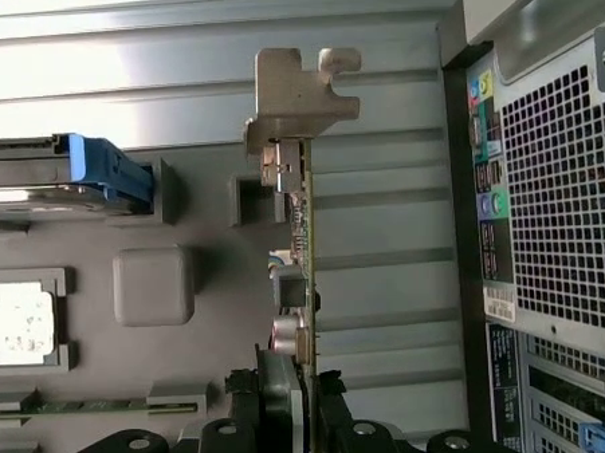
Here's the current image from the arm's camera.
Operator: For the computer case @ <566, 199> and the grey holder tray @ <204, 359>, whose distance to the camera is larger?
Robot: the grey holder tray
Operator: quick check: pixel <2, 248> or pixel <558, 173> closer to cam?
Robot: pixel <558, 173>
Operator: Can you tell me which is farther away, pixel <35, 201> or pixel <118, 357>?
Robot: pixel <118, 357>
Operator: Does the camera see pixel <224, 146> from a shorter distance than pixel <582, 432>? (Y/N)
Robot: N
Operator: Pixel <440, 138> — depth? (in mm)
Robot: 353 mm
